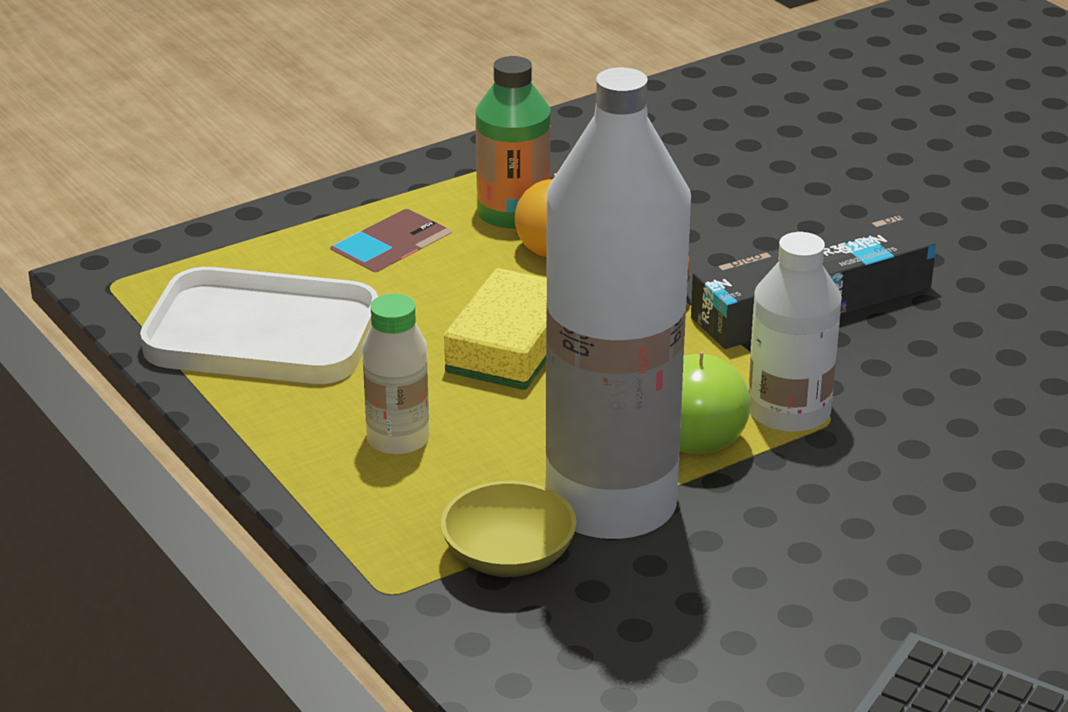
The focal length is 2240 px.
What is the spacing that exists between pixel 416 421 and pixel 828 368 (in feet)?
0.935

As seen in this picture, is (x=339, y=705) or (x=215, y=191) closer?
(x=339, y=705)

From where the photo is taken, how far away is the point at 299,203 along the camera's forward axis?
182.7 cm

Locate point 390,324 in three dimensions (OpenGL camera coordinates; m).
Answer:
(-0.095, 0.021, -1.488)

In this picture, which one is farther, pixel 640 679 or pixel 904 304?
pixel 904 304

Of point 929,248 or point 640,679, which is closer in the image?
point 640,679

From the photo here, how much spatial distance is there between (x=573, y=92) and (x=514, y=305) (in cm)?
183.9

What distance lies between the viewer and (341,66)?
11.506 ft

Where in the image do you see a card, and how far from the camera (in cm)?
[390, 240], 177.5 cm

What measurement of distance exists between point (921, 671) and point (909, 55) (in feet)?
2.844

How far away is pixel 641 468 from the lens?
1434 millimetres

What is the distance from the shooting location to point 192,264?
1.746 m

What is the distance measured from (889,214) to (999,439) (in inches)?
12.30

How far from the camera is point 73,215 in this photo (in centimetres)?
312.0

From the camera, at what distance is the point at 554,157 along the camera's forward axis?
6.209ft

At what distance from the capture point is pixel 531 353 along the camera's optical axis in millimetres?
1594

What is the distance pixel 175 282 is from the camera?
1694 mm

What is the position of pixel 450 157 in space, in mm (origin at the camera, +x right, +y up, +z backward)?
(-70, 168, -1892)
